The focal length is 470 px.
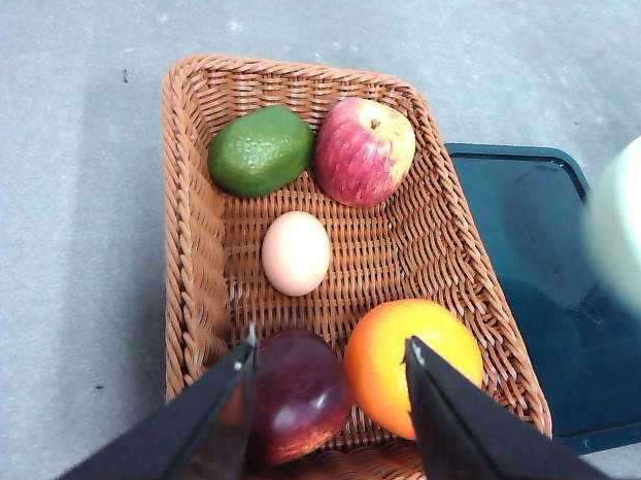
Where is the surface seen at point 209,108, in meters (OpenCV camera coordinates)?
(-0.081, -0.096, 0.347)

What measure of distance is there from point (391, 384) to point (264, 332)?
0.09m

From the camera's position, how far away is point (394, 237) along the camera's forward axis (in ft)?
1.17

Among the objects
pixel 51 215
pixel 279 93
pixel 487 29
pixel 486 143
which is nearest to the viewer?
pixel 51 215

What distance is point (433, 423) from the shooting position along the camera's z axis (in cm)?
9.9

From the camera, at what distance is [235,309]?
29.8cm

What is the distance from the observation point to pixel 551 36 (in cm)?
61.3

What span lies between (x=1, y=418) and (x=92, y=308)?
71 mm

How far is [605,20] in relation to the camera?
68.2 centimetres

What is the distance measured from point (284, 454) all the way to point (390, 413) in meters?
0.06

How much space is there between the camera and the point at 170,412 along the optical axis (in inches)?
3.50

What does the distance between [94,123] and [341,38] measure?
0.873 feet

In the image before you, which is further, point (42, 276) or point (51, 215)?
point (51, 215)

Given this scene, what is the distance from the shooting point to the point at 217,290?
28.5cm

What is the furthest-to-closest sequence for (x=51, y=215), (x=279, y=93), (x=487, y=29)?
(x=487, y=29)
(x=279, y=93)
(x=51, y=215)

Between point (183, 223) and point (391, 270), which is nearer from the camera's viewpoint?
point (183, 223)

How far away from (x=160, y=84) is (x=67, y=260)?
17.3cm

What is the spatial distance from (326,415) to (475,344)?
0.10m

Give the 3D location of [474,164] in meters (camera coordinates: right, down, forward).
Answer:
(0.146, -0.072, 0.439)

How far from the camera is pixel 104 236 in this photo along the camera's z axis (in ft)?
1.03

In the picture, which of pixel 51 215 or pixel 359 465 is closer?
pixel 359 465

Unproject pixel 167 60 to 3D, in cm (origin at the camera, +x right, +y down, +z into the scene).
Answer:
(-13.3, -15.7, 41.5)

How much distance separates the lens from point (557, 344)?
1.166ft
